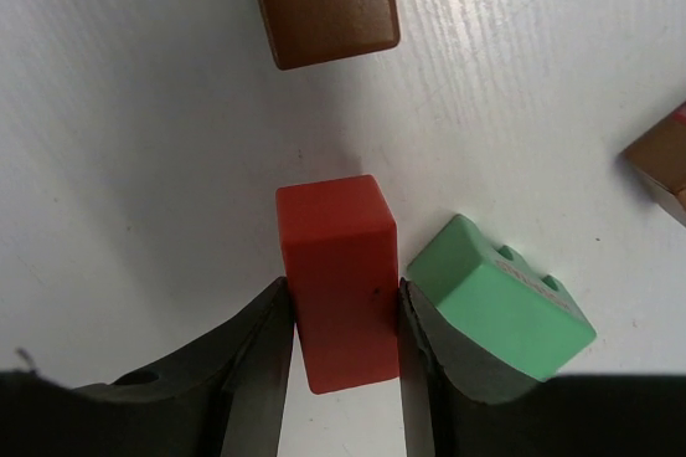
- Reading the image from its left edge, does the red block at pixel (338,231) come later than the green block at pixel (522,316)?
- No
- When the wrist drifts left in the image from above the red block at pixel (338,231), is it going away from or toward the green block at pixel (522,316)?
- Away from
